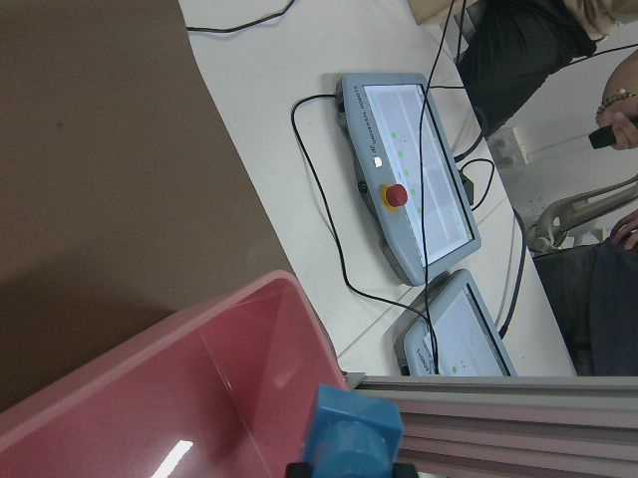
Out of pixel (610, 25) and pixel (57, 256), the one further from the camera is pixel (610, 25).
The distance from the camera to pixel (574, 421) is 9.3 inches.
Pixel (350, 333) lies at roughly 21.9 inches from the camera.
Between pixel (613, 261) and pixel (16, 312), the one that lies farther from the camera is pixel (613, 261).
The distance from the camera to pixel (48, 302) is 9.7 inches.
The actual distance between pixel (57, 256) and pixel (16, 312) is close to 1.4 inches.
